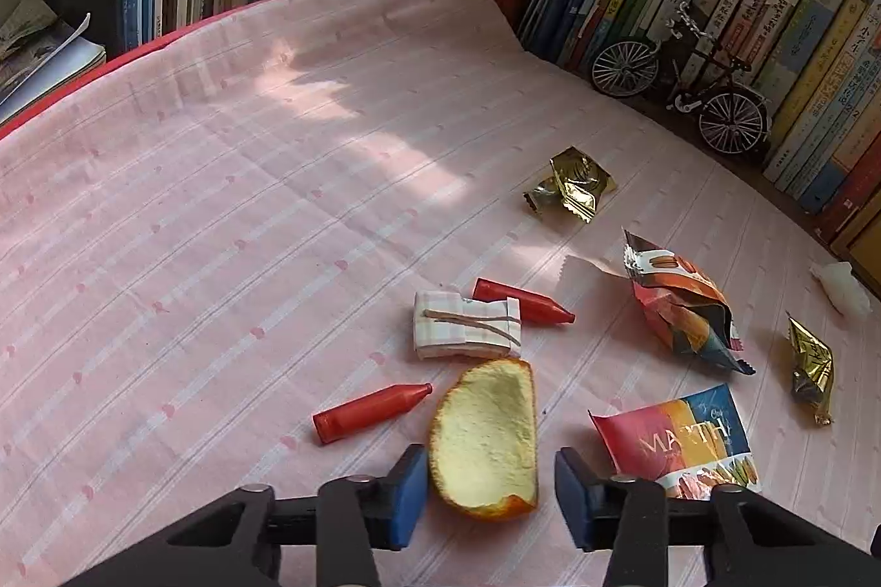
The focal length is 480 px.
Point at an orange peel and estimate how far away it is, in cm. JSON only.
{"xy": [489, 435], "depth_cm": 15.7}
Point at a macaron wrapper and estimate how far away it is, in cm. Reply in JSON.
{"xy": [679, 438], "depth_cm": 18.1}
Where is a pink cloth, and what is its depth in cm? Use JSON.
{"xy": [176, 226], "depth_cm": 19.4}
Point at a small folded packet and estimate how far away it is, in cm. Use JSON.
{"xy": [463, 326], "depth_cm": 19.0}
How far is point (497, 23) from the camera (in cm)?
36.7
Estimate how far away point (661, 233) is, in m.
0.282
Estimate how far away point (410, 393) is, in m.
0.175
